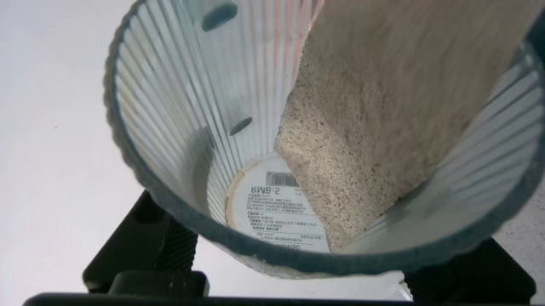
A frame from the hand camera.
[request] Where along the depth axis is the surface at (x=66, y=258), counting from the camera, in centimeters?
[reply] 35.6 centimeters
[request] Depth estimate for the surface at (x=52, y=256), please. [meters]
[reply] 0.356 meters
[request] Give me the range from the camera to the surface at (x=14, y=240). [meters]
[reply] 0.351 meters
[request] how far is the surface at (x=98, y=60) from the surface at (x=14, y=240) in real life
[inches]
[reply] 10.1 inches
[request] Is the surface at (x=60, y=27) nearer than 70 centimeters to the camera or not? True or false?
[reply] true
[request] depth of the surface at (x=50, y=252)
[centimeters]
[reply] 35.5 centimeters
